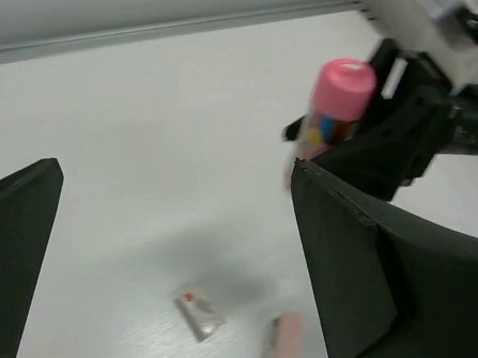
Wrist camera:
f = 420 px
[request] Relative to the gripper, how far over to the left or right is the pink eraser at pixel column 286, row 332 (meters)?
[reply] Estimate: 0.11 meters right.
[request] fingertips to the pink eraser at pixel column 286, row 332, forward component along the gripper's axis only (meters)?
[reply] Close to 0.03 meters.
